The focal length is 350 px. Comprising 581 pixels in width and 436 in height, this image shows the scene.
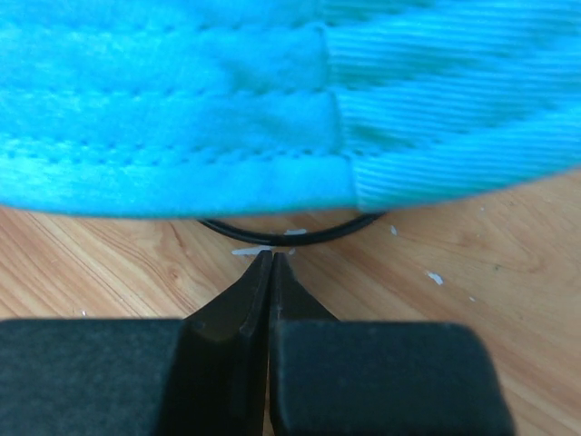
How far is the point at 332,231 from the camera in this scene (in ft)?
0.521

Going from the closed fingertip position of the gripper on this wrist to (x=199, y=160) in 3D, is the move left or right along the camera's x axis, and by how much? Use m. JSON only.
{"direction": "left", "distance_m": 0.024}

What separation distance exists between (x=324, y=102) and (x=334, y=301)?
0.260 ft

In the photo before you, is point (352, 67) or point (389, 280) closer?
point (352, 67)

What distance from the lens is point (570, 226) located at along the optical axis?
151mm

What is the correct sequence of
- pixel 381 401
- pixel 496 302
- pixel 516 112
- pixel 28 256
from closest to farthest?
pixel 381 401
pixel 516 112
pixel 496 302
pixel 28 256

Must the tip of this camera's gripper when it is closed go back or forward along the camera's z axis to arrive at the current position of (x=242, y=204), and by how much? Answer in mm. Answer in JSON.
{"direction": "back", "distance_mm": 30}

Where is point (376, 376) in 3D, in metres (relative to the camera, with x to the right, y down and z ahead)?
(0.008, 0.014, 0.030)

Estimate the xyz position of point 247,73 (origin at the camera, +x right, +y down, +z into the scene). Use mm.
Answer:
(-14, -49, 121)

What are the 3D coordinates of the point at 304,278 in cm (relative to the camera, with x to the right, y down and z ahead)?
(0.7, 2.7, 15.2)

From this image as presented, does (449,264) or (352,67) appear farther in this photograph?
(449,264)

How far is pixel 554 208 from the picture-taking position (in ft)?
0.509

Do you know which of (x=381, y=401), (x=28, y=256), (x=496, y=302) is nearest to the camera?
(x=381, y=401)

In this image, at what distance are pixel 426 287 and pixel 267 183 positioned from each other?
0.080m

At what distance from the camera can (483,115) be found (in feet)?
0.384

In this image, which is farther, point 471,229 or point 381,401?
point 471,229

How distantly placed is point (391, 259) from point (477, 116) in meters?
0.065

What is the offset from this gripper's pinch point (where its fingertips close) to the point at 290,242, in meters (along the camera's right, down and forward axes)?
(0.007, -0.008, 0.009)

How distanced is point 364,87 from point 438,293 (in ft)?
0.286

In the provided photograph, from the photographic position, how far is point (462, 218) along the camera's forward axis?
0.516 ft

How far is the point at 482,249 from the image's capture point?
0.493 feet

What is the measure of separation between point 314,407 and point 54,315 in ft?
0.548

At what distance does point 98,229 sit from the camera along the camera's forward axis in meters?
0.172

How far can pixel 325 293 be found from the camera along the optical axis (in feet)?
0.487

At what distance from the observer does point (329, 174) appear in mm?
119

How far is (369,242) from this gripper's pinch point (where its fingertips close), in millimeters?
44

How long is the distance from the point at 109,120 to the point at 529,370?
0.581 feet
